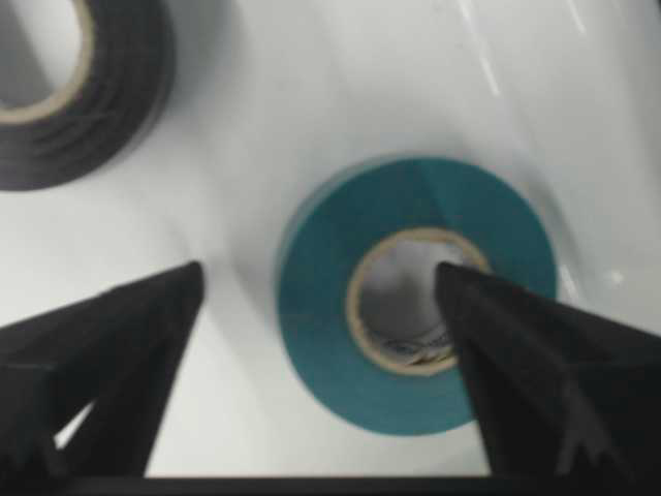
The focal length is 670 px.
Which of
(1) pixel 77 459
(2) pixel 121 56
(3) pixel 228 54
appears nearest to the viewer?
(1) pixel 77 459

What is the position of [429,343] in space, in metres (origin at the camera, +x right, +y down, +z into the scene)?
(0.027, 0.023, 0.180)

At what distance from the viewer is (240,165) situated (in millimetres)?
176

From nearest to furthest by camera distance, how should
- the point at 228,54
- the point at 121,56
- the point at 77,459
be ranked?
the point at 77,459 → the point at 121,56 → the point at 228,54

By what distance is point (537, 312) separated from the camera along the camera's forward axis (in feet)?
0.367

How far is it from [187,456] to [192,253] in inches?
2.26

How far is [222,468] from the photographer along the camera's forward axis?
0.189m

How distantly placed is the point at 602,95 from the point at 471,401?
0.098 meters

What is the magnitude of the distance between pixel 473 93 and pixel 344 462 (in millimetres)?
109

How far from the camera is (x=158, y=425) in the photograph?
0.445 feet

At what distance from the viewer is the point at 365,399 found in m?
0.170

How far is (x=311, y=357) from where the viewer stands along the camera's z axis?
0.549 feet

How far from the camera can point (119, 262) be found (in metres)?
0.177

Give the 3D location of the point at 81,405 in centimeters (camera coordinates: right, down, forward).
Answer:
(-3.6, 2.2, 9.9)

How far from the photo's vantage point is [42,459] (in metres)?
0.092

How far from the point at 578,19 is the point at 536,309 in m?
0.101

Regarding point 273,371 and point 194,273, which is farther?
point 273,371

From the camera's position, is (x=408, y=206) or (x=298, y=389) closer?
(x=408, y=206)

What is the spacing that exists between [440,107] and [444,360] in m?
0.067

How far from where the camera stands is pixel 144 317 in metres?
0.123

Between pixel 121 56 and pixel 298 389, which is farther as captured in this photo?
pixel 298 389

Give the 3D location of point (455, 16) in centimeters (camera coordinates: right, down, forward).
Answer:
(3.4, -6.4, 17.6)

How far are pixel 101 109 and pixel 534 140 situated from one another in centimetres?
11.2
